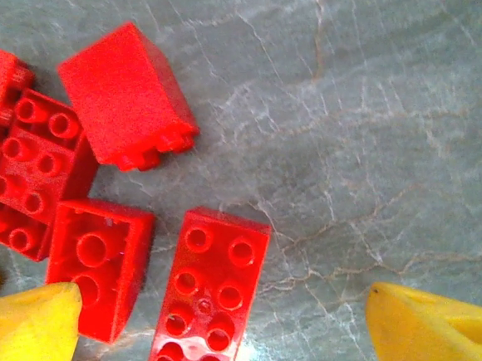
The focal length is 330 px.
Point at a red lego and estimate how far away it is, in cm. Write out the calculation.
Position in the image: (207, 295)
Edge pixels: (166, 288), (249, 309)
Span in pixels = √((249 - 166)² + (309 - 288)²) = 86 px
Real span ≈ 3.1 cm
Distance from the camera = focal length × real span / span in pixels = 330 × 3.1 / 86 = 11.9 cm
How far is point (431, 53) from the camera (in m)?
0.120
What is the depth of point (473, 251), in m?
0.118
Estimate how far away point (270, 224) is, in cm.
13.1
